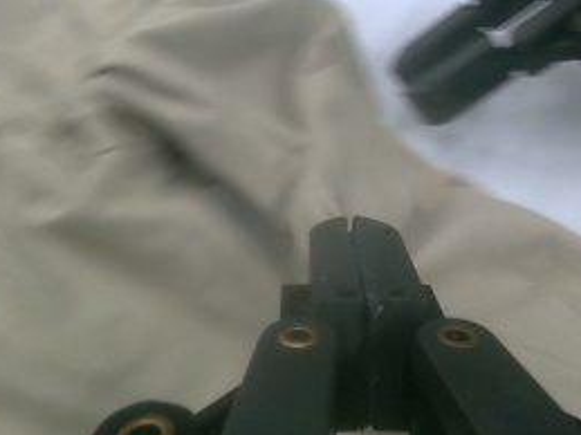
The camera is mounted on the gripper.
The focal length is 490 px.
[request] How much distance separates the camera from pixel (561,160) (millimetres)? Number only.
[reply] 219
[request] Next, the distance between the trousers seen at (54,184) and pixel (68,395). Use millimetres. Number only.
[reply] 78
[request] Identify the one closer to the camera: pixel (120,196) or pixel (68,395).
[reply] pixel (68,395)
